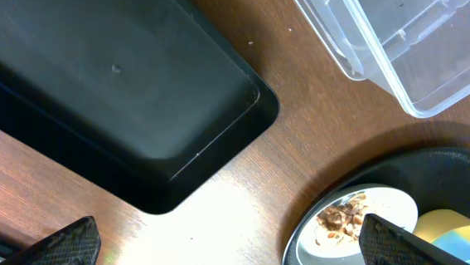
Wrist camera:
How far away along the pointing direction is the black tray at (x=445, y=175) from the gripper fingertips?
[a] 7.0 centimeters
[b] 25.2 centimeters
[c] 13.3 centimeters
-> b
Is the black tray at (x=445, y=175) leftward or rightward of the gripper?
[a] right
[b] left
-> a
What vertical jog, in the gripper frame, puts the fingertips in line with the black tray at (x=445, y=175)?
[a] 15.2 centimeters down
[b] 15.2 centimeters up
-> a
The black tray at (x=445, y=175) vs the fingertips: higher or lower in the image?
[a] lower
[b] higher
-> b
